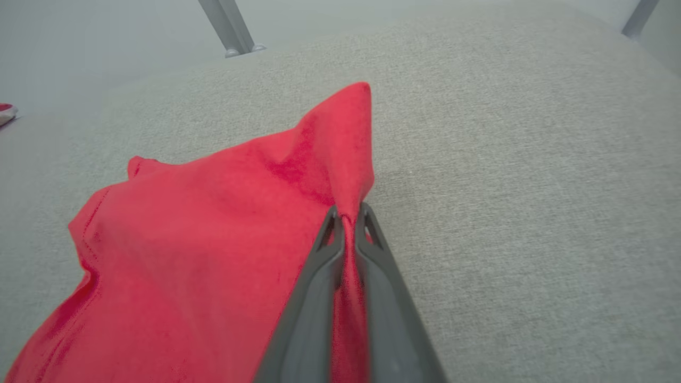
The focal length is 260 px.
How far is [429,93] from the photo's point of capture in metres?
0.23

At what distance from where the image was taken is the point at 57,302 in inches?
7.11

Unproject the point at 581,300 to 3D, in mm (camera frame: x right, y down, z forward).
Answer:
(129, 59, 135)

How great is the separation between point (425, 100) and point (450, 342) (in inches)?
7.15

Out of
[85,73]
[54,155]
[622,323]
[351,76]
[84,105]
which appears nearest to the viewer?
[622,323]

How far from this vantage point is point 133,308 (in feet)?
0.48

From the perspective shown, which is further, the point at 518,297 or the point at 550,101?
the point at 550,101

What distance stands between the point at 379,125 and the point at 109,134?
29.2 cm

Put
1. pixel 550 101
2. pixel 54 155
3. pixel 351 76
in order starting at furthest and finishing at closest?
pixel 54 155 → pixel 351 76 → pixel 550 101

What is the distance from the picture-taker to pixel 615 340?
12.5 centimetres

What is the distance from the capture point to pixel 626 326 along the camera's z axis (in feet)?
0.41

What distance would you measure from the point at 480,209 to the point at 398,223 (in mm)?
53

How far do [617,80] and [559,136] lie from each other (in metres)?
0.10

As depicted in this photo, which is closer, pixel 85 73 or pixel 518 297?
pixel 518 297

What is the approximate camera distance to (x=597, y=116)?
0.19 meters

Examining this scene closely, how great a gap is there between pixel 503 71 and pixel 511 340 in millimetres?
221

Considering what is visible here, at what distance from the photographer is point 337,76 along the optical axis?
264 millimetres

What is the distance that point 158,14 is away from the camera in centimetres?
54.9

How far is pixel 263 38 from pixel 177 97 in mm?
388

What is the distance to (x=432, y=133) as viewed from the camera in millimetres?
205

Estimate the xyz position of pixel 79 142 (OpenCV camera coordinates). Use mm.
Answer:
(-295, -55, 285)

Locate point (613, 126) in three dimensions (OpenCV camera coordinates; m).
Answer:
(0.204, -0.048, 0.188)

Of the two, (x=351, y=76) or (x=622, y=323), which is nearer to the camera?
(x=622, y=323)
